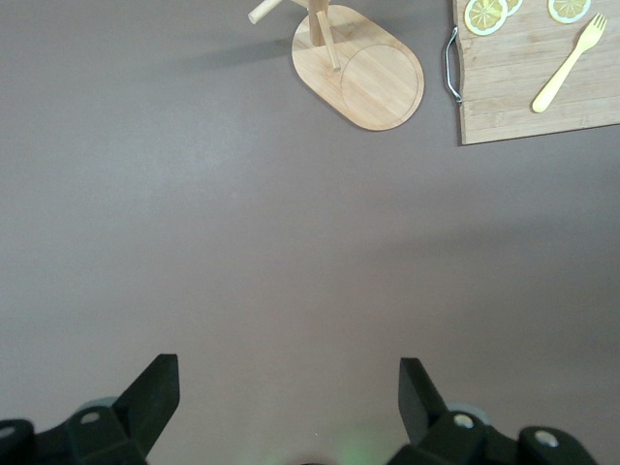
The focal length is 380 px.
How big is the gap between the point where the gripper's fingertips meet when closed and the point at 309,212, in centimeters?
47.1

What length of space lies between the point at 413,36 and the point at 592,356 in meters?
0.633

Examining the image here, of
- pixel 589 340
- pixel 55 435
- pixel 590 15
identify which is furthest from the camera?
pixel 589 340

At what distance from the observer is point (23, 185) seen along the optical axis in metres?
0.619

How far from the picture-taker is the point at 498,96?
57.3cm

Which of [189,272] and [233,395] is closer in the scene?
[189,272]

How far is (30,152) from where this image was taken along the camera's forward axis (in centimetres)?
60.9

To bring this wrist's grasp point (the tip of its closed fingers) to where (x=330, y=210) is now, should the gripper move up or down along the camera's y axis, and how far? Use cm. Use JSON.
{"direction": "up", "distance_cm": 10.5}

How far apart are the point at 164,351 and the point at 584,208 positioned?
0.764 meters

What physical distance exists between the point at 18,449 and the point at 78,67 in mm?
656

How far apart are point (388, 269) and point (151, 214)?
1.347ft

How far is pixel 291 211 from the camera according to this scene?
62.4 cm

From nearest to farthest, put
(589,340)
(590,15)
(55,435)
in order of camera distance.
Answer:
(55,435), (590,15), (589,340)

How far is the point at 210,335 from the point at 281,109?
0.405 m

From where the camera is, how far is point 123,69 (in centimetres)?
58.6

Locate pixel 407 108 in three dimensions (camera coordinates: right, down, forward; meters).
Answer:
(0.147, -0.199, 0.584)

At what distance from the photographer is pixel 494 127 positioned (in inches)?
22.90

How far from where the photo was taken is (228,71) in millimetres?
586

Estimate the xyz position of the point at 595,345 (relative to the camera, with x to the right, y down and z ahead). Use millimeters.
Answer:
(503, 194, 663)

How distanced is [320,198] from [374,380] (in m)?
0.344

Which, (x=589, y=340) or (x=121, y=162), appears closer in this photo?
(x=121, y=162)

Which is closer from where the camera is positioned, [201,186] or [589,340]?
[201,186]

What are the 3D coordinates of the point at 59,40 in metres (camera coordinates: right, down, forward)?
(-0.394, -0.305, 0.579)

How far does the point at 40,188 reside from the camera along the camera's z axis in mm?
619

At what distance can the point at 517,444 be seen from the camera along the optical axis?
3.91 inches

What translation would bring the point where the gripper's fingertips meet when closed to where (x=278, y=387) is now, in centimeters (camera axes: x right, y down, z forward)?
(-5.3, 21.2, 51.8)

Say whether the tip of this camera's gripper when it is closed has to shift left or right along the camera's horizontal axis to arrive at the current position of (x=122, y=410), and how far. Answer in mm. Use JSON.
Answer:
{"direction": "left", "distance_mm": 49}
